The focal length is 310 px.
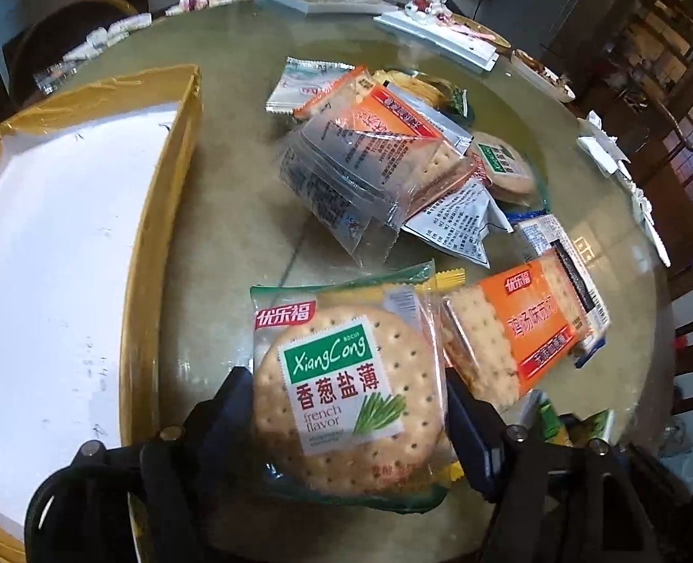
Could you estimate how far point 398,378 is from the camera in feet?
0.336

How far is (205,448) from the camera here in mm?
70

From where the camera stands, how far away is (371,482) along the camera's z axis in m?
0.092

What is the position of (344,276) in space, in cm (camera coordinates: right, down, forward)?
(-0.1, -0.3, 18.3)

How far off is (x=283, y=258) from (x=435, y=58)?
39.8 cm

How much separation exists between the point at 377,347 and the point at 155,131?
197 millimetres

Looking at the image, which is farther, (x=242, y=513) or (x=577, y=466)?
(x=242, y=513)

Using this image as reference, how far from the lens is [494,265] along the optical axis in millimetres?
207

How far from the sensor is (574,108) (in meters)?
0.481

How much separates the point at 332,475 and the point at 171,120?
0.746 ft

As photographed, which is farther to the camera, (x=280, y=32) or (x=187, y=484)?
(x=280, y=32)

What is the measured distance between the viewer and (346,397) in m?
0.102

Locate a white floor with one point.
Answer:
[48, 232]

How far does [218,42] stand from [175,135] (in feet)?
0.972

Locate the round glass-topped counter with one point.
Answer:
(228, 232)

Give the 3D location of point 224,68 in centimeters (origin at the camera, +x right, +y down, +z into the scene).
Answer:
(-13.3, -23.4, 25.6)

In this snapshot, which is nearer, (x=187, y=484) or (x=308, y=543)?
(x=187, y=484)

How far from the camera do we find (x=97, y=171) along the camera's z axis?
0.141 metres

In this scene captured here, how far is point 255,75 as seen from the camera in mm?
255
